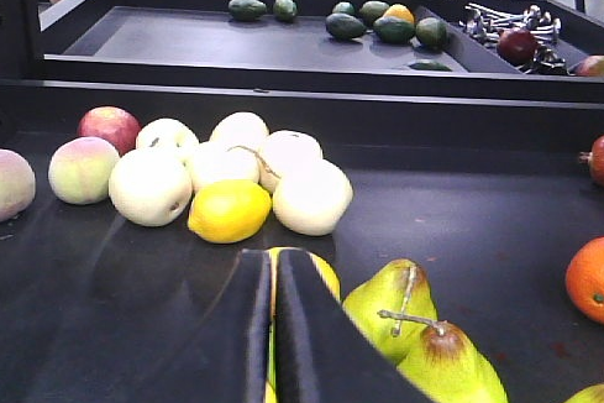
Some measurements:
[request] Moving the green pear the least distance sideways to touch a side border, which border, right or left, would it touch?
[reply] Right
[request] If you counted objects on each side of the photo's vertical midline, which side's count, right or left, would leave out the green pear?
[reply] Left
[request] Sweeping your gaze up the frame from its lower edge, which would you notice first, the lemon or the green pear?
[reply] The green pear
